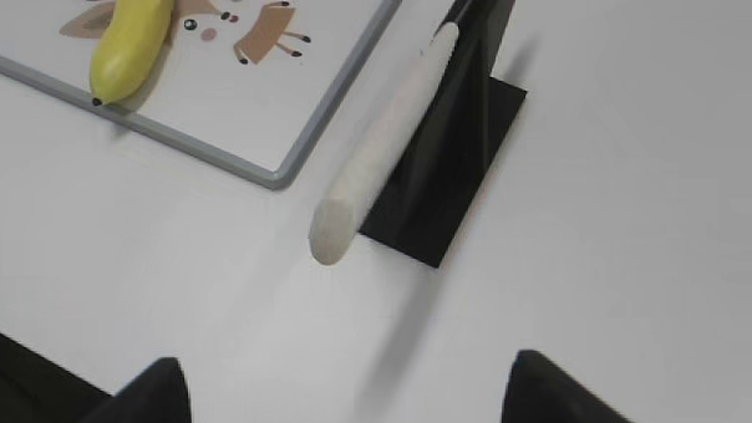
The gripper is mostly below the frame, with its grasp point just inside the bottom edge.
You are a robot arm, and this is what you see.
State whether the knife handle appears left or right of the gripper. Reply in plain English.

From the hand's current position, the knife handle is to the right.

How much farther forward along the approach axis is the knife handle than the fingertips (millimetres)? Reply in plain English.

Counting only the direction the gripper points, the knife handle is ahead of the jaw tips by 151 millimeters.

